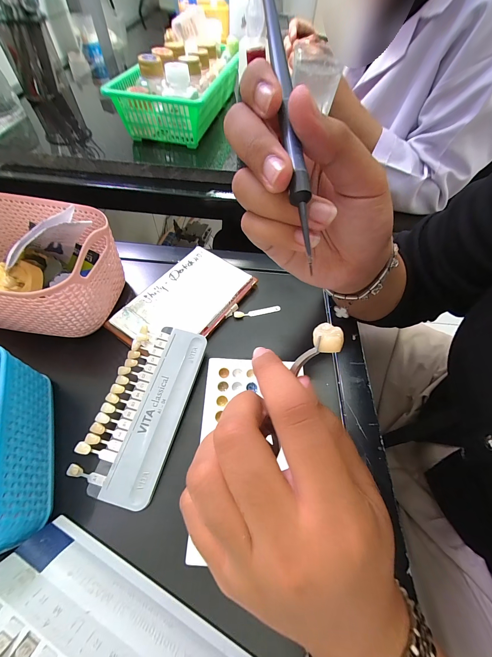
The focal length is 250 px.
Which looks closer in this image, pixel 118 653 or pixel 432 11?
pixel 118 653

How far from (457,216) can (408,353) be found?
0.753ft

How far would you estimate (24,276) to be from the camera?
235 millimetres

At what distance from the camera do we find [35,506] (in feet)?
0.560

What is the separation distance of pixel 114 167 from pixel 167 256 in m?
0.136

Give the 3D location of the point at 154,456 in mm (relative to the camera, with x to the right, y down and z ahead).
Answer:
(-73, 102, 202)

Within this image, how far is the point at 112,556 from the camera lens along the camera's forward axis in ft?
0.565

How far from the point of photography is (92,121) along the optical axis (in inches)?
24.60

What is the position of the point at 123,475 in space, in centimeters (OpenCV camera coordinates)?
(-9.4, 11.3, 19.5)

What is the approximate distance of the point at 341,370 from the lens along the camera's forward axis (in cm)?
25.9

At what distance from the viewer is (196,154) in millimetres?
363

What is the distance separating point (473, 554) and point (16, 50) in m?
0.936

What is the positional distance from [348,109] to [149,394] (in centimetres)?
54.9

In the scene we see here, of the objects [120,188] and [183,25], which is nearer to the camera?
[120,188]

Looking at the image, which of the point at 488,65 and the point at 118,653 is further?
the point at 488,65

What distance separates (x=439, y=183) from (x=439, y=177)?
0.010m

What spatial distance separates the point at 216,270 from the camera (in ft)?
1.023

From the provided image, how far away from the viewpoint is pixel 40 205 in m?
0.258

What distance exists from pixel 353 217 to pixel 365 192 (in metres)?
0.012

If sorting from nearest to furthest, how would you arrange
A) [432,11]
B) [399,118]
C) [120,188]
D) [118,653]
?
[118,653] < [120,188] < [432,11] < [399,118]

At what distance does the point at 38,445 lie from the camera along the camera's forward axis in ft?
0.624

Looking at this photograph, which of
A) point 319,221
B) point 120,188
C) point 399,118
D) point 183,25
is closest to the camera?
point 319,221

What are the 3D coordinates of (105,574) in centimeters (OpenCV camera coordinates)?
(-8.9, 15.6, 16.1)
